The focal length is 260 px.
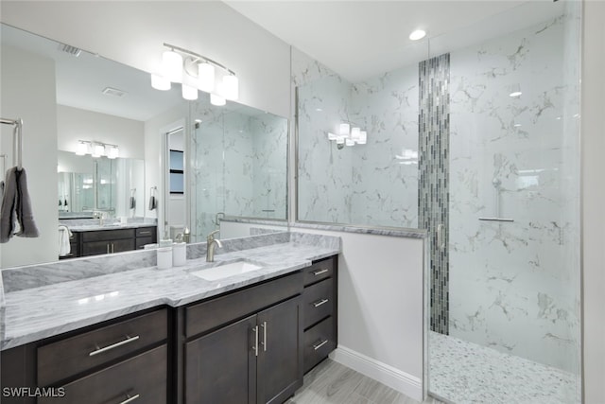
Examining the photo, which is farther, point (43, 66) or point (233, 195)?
point (233, 195)

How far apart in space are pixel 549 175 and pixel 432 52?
4.33 feet

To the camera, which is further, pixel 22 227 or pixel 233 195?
pixel 233 195

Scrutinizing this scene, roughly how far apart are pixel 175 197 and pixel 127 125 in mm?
507

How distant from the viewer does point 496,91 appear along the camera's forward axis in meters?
2.20

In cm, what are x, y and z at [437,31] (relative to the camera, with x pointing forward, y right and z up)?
(214, 109, 137)

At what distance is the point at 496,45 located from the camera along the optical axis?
2.15 metres

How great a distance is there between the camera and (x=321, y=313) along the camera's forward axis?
2018 mm

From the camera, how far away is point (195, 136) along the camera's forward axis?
1872mm

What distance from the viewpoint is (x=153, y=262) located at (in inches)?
62.1

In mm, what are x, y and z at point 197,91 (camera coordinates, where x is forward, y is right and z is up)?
(1787, -711, 746)

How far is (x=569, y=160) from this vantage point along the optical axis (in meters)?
1.46

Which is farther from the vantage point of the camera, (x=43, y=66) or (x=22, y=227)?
(x=43, y=66)

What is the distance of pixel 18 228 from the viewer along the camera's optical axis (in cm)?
111

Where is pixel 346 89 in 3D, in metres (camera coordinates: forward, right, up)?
(2.71, 0.45, 1.15)

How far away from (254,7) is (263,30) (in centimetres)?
28

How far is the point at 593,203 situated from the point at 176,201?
2177 millimetres

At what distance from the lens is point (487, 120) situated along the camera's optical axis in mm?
2271

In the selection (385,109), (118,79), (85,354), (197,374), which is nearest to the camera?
(85,354)

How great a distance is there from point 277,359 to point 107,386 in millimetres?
853

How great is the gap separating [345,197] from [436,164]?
940mm

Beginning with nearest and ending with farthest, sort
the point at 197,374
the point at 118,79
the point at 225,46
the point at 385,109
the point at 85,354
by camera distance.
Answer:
the point at 85,354 < the point at 197,374 < the point at 118,79 < the point at 225,46 < the point at 385,109

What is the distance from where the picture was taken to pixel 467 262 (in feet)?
8.04
